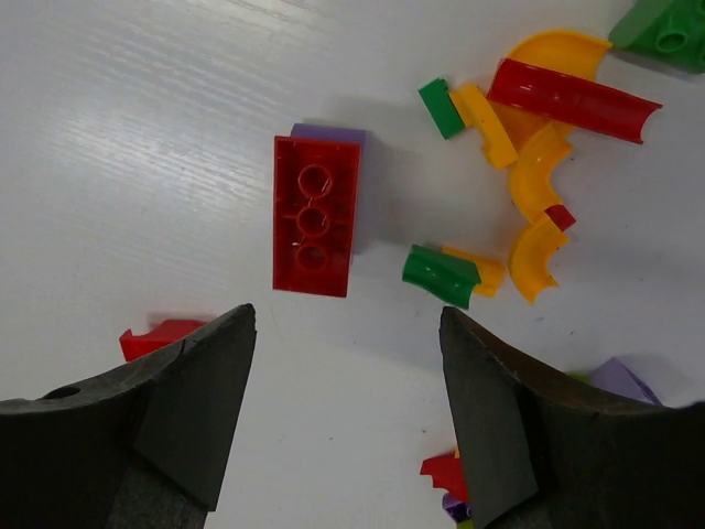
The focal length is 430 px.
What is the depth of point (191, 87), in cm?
19.0
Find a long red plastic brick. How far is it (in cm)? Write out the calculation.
Location: (564, 98)
Endpoints: (495, 77), (644, 122)
Size in pixels = √((644 − 495)² + (122 − 77)²) = 156 px
Physical size ≈ 6.1 cm
Distance from the camera = focal length × physical size / size in pixels = 430 × 6.1 / 156 = 16.8 cm
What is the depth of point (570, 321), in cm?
22.6
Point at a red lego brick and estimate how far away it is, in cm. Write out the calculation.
Location: (314, 171)
Endpoints: (273, 213), (354, 220)
Size in pixels = √((354 − 273)² + (220 − 213)²) = 81 px
Physical size ≈ 3.2 cm
Distance from the camera = focal length × physical size / size in pixels = 430 × 3.2 / 81 = 17.0 cm
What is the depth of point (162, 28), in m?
0.18
